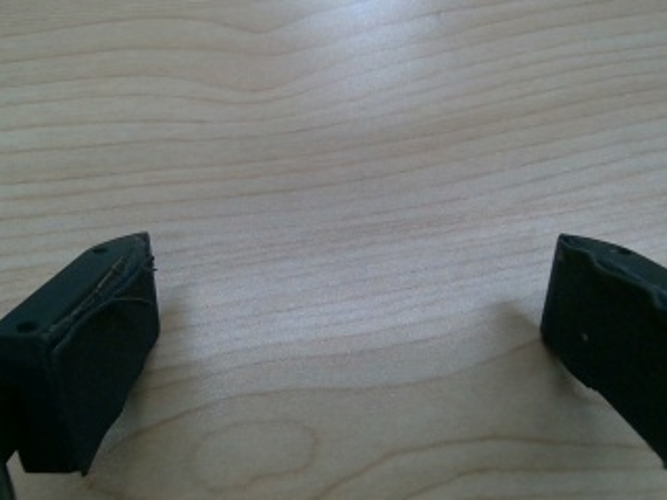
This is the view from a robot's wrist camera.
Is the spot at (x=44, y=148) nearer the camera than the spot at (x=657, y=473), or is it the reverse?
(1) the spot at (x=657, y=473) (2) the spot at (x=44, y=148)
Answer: (1)
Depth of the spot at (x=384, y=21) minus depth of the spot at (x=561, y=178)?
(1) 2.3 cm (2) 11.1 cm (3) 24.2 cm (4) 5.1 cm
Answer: (1)
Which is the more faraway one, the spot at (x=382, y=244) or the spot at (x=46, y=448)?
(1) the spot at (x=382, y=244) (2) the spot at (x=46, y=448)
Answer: (1)
